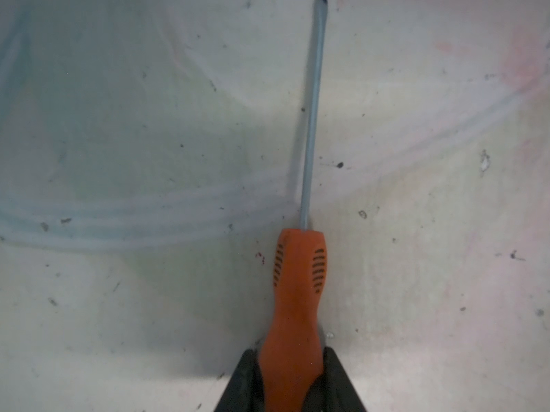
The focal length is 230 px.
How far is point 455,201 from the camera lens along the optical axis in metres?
0.08

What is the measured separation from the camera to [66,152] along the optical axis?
0.303ft

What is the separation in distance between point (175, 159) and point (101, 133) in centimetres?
2.8

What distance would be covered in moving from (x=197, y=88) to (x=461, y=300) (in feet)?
0.42

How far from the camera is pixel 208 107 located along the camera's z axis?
8.8cm

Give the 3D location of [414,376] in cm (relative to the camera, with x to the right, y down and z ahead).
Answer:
(6.0, 6.8, 9.1)

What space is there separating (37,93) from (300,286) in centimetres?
11.5

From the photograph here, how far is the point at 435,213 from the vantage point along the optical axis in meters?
0.09

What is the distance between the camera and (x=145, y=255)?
0.307ft

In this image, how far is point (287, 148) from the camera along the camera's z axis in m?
0.09

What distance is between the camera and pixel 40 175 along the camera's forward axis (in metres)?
0.09

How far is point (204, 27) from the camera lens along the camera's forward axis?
8.5cm

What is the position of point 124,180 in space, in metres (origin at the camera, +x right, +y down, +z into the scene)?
(-0.057, -0.009, 0.092)

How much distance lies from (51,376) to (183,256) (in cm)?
7.8

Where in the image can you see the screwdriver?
(299,250)
